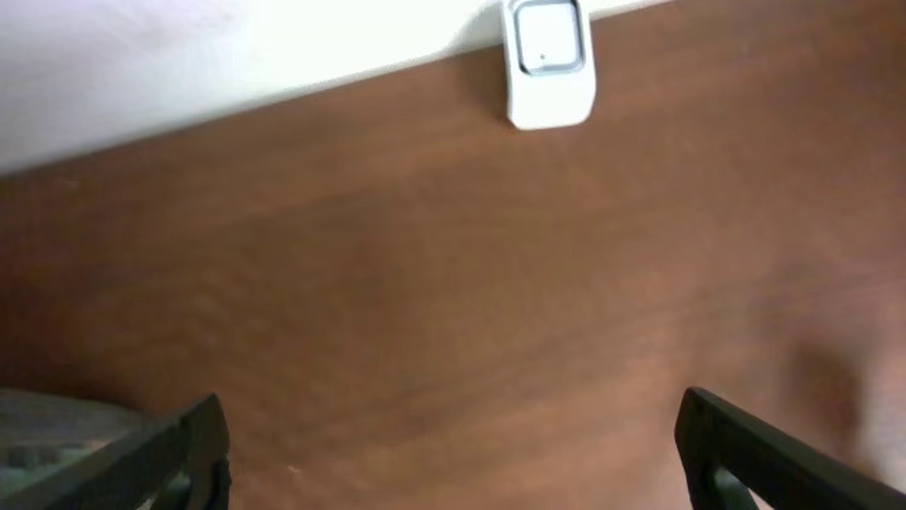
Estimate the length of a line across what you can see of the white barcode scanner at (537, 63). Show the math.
Real size ≈ 9.3 cm
Opposite edges: (507, 65), (593, 60)
Size in the image = √((593 - 507)² + (65 - 60)²) = 86 px
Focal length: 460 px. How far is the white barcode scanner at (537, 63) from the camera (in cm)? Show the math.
Depth = focal length × real size / size in the image = 460 × 9.3 / 86 = 49.7 cm
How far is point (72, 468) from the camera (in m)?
0.06
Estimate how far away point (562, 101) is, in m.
0.51
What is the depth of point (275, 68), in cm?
53.1
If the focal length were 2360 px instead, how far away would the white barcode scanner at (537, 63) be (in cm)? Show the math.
Depth = focal length × real size / size in the image = 2360 × 9.3 / 86 = 255.2 cm
